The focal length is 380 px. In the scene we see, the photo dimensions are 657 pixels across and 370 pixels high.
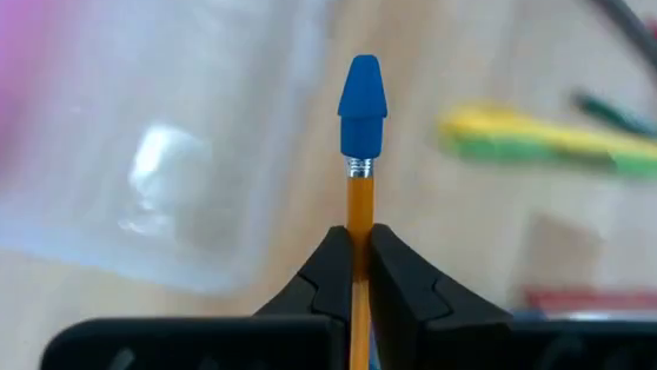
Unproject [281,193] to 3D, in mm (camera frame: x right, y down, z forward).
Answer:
(-24, 4, 194)

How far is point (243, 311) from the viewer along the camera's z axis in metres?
0.190

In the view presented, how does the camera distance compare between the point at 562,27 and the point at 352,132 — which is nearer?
the point at 352,132

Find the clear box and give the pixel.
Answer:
[160,151]

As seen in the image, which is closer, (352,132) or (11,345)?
(352,132)

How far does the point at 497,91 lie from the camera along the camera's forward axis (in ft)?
0.690

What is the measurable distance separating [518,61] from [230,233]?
0.601ft

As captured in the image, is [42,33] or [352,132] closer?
[352,132]

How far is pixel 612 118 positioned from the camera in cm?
21.7

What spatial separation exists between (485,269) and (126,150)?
0.637ft

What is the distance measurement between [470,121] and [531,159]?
4.1cm

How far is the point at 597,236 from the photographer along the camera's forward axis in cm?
21.3

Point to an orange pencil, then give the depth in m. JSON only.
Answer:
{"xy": [359, 218], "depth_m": 0.097}

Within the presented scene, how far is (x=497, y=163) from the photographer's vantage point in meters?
0.208

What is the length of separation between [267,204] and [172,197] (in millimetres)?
46

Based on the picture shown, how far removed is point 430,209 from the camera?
20.3 centimetres

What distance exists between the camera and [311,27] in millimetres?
200

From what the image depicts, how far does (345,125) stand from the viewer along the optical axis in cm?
9.4

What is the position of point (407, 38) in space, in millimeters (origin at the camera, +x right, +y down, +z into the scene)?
(43, -80, 206)
